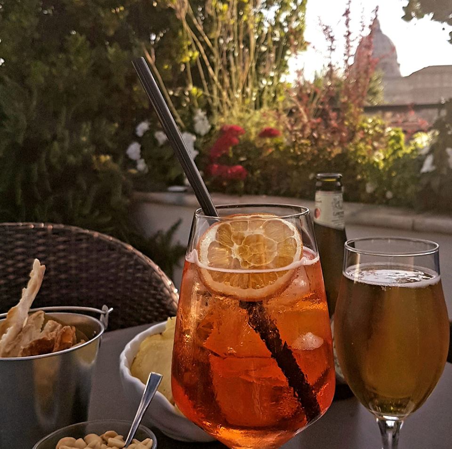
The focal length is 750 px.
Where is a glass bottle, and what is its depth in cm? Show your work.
Position in the image: (330, 248)
Edge pixels: (326, 173), (340, 397)
Size in pixels = sqrt((340 - 326)^2 + (397 - 173)^2) = 224 px
True size ≈ 18.4 cm
Distance from the camera = focal length * true size / size in pixels = 750 * 18.4 / 224 = 61.6 cm
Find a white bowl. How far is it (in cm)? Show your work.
Position in the image: (159, 402)
Edge pixels: (125, 345), (184, 440)
Size in pixels = sqrt((184 - 125)^2 + (440 - 345)^2) = 112 px
True size ≈ 7.4 cm
Distance from the camera = focal length * true size / size in pixels = 750 * 7.4 / 112 = 49.6 cm
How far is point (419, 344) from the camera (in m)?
0.464
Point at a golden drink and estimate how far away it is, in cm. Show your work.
Position in the image: (391, 336)
Edge pixels: (386, 265), (395, 416)
Size in pixels = sqrt((395 - 386)^2 + (416 - 265)^2) = 151 px
True size ≈ 9.5 cm
Distance from the camera = focal length * true size / size in pixels = 750 * 9.5 / 151 = 47.2 cm
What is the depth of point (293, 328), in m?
0.426
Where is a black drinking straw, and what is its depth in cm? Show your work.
Position in the image: (208, 210)
Edge pixels: (135, 60), (313, 416)
Size in pixels = sqrt((313 - 135)^2 + (416 - 60)^2) = 398 px
True size ≈ 23.0 cm
Distance from the camera = focal length * true size / size in pixels = 750 * 23.0 / 398 = 43.3 cm
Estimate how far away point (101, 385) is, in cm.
58.5
